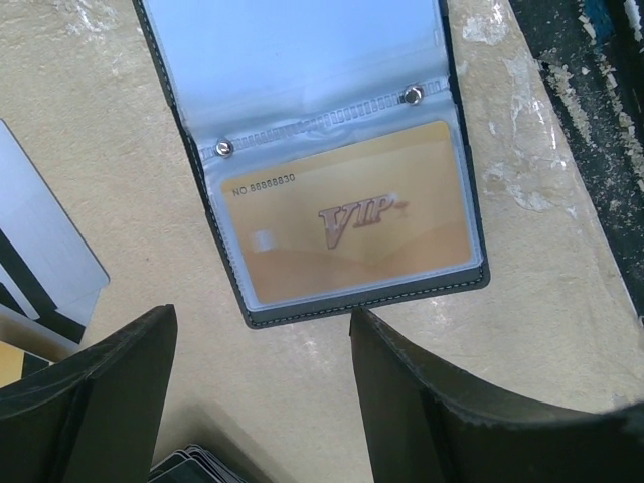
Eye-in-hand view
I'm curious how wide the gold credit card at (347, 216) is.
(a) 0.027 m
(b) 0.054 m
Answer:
b
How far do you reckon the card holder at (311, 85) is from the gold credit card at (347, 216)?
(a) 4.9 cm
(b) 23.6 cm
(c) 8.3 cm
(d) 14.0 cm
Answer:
a
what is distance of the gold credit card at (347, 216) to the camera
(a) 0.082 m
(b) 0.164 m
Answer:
b
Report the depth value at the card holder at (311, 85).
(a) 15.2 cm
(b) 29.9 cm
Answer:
a
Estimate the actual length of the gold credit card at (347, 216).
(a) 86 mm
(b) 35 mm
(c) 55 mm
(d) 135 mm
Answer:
a
